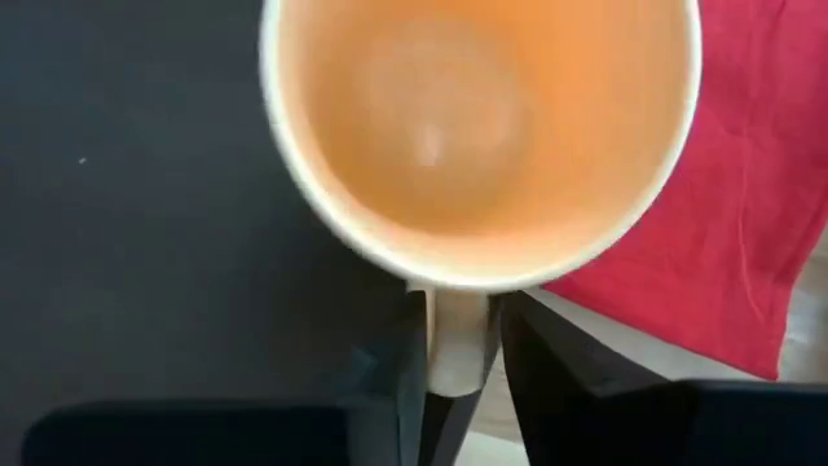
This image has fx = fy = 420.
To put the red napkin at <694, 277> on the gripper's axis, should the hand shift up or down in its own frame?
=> It's down in the gripper's frame.
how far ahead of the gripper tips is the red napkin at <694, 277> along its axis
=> 7.1 cm or so.
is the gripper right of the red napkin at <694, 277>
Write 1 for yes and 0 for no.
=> 0
